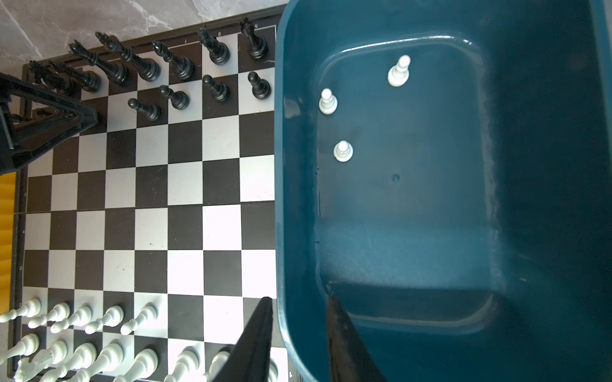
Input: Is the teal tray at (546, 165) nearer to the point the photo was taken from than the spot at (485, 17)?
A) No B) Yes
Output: B
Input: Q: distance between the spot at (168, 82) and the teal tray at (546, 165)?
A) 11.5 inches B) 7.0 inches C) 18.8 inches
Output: A
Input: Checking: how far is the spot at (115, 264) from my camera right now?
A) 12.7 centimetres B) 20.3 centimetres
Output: B
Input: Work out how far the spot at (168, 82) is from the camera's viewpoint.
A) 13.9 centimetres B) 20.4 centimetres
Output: B
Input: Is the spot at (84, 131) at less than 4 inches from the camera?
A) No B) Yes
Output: A
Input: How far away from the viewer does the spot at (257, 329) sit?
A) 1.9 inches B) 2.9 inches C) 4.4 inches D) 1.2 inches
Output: B
